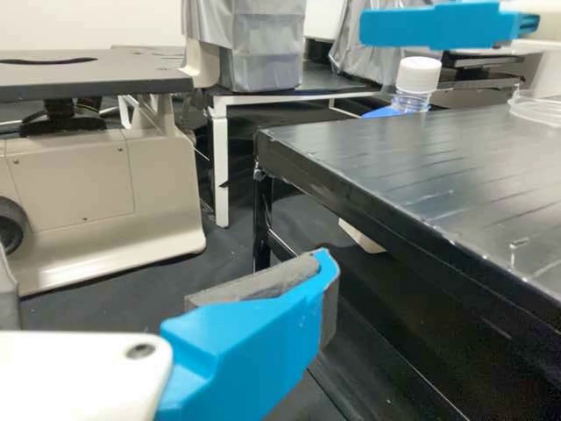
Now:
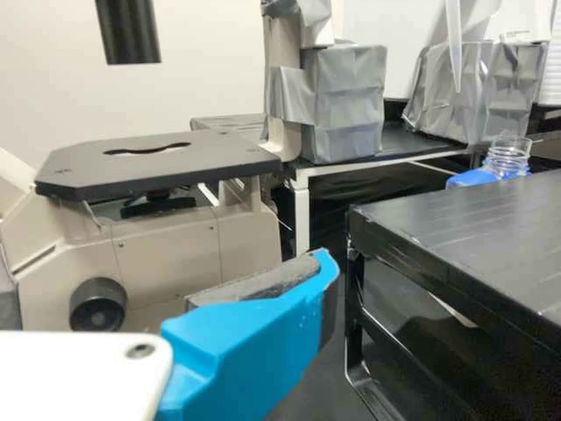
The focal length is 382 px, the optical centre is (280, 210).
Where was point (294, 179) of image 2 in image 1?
[211, 106]
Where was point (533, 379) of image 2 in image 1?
[416, 293]
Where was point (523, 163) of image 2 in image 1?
[426, 102]
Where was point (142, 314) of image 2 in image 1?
[45, 237]
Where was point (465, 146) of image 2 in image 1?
[381, 86]
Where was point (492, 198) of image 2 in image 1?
[389, 128]
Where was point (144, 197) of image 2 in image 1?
[45, 115]
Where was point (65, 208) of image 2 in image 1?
out of view
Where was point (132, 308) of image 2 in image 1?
[34, 230]
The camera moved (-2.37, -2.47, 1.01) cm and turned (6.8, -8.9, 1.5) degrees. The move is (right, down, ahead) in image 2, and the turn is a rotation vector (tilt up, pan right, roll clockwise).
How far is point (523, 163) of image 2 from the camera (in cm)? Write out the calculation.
Match in image 1: (426, 102)
Lens distortion: small
Corrected for the turn = (426, 102) rotated by (-6.8, 8.9, -1.5) degrees = (491, 139)
Disparity in x = 491 - 523 = -32 px
Pixels from centre = 491 - 280 = 211 px
Depth = (focal length · move right - pixels from centre · move ahead) / disparity = (382 · (-2.37) - 211 · 1.01) / (-32) = (-905.34 - 213.11) / (-32) = -1118.45 / (-32) = 35.0 cm
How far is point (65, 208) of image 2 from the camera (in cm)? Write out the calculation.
Match in image 1: out of view, so can't triangulate
Depth by eye ≈ 31.3 cm
